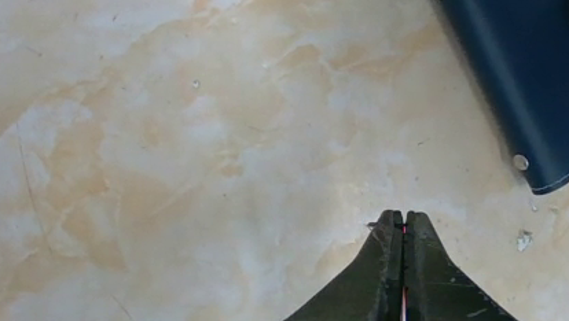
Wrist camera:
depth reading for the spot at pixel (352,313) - 84 millimeters
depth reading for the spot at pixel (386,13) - 213 millimeters
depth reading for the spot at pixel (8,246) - 183 millimeters
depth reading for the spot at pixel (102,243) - 189 millimeters
